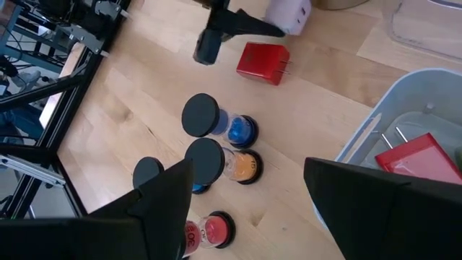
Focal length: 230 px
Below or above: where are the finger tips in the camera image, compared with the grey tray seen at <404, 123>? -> below
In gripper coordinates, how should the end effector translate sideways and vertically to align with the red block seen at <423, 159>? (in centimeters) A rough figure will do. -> 15 centimeters right, 3 centimeters down
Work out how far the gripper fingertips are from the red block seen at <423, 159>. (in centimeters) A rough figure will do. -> roughly 17 centimeters
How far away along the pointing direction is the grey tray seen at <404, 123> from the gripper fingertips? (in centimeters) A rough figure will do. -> roughly 12 centimeters
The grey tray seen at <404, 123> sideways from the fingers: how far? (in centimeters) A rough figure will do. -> 16 centimeters right
